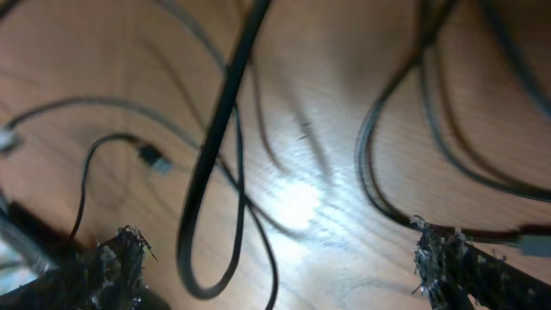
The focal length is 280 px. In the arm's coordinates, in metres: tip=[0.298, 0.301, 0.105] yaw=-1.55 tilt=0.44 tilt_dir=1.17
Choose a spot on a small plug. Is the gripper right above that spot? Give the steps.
Small plug: at (151, 156)
Going straight down, the gripper lands at: (336, 166)
Gap right in the picture: about -0.173 m
Gap up in the picture: about -0.011 m (as if seen from straight overhead; perspective puts the point's pixel above the landing spot)
Picture right, in the arm's axes = (cos(yaw), sin(yaw)) = (cos(-1.55), sin(-1.55)) = (0.021, -1.000)
Picture up, in the arm's axes = (-sin(yaw), cos(yaw)) = (1.000, 0.021)
Move = gap right * picture right + gap up * picture up = -0.173 * (0.021, -1.000) + (-0.011) * (1.000, 0.021) = (-0.015, 0.173) m
Target = tip + move = (0.298, 0.301) + (-0.015, 0.173) = (0.283, 0.474) m
Length of the move = sqrt((-0.015)^2 + 0.173^2) = 0.174 m
Lined up (within 0.02 m)? 0.174 >= 0.02, so no
